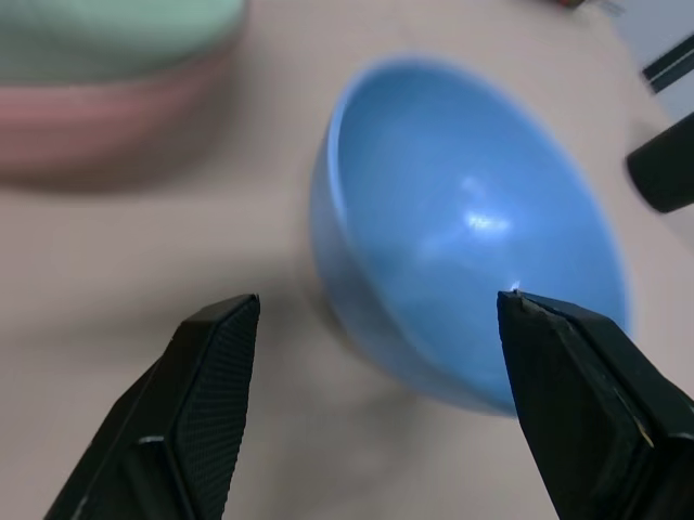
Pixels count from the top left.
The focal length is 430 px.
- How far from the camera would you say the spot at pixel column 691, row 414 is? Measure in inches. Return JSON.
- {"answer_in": 2.2}
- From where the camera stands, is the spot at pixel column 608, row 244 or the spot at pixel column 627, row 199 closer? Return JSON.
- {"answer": "spot at pixel column 608, row 244"}
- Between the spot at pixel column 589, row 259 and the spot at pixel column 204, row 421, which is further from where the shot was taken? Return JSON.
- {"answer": "spot at pixel column 589, row 259"}
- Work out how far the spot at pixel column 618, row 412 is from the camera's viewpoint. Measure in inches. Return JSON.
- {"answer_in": 2.3}
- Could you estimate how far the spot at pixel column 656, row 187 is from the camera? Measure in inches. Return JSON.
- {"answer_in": 14.1}
